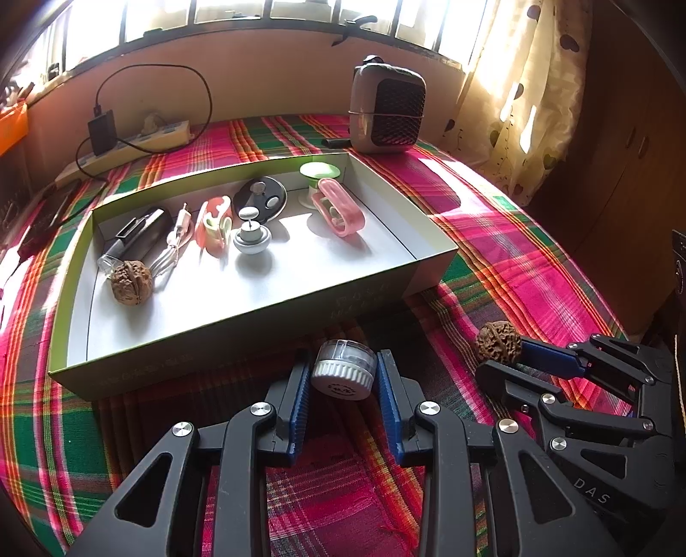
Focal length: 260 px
Q1. Judging from the image, how far is the small heater at (389, 95) from the pink case at (351, 221) in cm?
A1. 22.1 cm

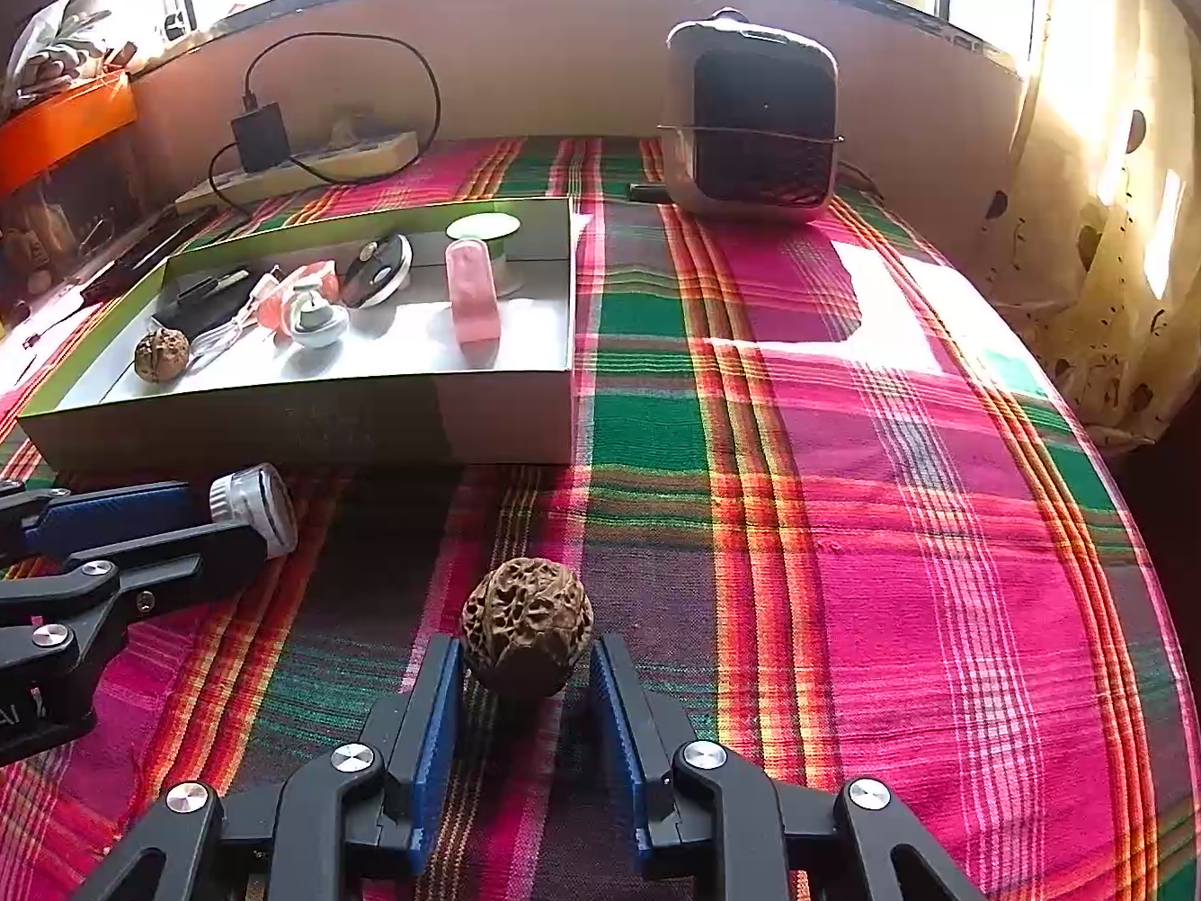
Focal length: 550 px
Q2. Judging from the image, how far is the box at (396, 395) from the pitted walnut at (526, 622) in cm?
A2. 8.0 cm

